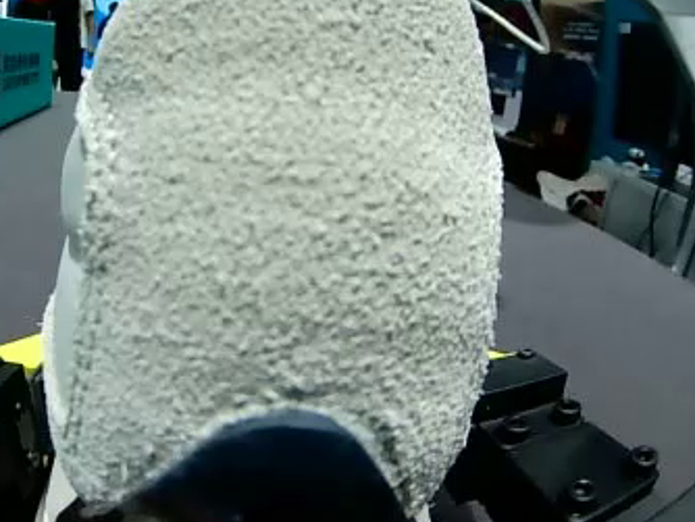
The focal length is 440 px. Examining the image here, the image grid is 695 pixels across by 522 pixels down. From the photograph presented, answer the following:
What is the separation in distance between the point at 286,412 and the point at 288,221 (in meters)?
0.023

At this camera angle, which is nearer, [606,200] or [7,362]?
[7,362]

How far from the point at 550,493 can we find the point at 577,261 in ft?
0.960

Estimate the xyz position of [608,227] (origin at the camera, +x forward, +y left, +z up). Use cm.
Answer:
(108.5, -74.1, 5.3)

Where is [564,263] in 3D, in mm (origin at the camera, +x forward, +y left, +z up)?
(299, -162, -8)

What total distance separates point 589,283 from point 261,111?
0.284 metres

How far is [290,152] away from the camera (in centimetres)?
5.0

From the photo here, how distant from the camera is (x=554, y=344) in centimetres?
19.8

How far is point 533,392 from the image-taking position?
81mm

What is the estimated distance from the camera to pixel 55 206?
0.238 metres

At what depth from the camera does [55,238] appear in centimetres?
20.4

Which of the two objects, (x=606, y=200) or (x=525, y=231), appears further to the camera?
(x=606, y=200)

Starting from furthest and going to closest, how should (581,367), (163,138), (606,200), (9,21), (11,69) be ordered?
1. (606,200)
2. (11,69)
3. (9,21)
4. (581,367)
5. (163,138)

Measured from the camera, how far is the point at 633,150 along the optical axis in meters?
1.154

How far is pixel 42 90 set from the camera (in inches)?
20.13

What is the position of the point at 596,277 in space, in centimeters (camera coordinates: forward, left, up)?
(28.0, -17.9, -2.0)

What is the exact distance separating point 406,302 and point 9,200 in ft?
0.954

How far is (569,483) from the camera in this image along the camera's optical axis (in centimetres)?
5.5

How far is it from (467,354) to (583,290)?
24.3 centimetres

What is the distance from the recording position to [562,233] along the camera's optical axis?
365 mm

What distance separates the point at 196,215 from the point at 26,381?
0.055 metres

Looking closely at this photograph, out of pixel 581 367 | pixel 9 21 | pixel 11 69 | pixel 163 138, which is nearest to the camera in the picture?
pixel 163 138
